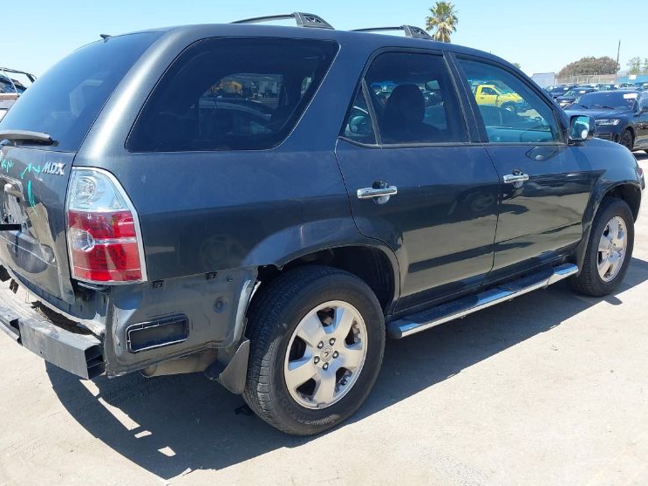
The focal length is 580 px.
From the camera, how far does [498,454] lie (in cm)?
285

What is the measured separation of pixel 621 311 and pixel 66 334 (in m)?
4.14

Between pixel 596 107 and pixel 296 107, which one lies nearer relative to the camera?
pixel 296 107

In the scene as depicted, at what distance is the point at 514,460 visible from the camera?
2.80 meters

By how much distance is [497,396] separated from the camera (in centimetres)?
339

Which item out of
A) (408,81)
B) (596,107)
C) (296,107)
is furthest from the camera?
(596,107)

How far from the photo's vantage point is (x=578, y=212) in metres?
4.39

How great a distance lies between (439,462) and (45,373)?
245cm

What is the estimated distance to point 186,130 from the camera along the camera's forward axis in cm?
244

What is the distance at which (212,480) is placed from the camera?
2.63 metres

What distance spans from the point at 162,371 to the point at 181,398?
0.88 meters

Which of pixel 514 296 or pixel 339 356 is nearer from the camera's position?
pixel 339 356

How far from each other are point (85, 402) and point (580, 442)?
8.75ft

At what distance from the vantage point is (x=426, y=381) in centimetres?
357

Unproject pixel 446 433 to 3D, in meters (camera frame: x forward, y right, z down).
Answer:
(3.02, 0.64, 0.98)

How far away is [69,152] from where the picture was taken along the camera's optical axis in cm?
238

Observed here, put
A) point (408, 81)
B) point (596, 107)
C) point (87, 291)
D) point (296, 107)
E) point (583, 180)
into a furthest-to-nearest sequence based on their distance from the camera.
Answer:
point (596, 107) → point (583, 180) → point (408, 81) → point (296, 107) → point (87, 291)

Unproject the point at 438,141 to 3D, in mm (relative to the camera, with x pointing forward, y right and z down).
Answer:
(3411, 668, -592)

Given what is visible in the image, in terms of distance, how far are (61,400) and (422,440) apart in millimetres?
2039

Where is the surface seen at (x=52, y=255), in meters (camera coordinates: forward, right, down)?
(2.47, -1.17, 0.05)

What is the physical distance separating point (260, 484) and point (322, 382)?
57cm

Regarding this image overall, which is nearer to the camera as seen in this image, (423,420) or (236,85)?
(236,85)

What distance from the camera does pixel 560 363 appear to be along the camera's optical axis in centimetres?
380
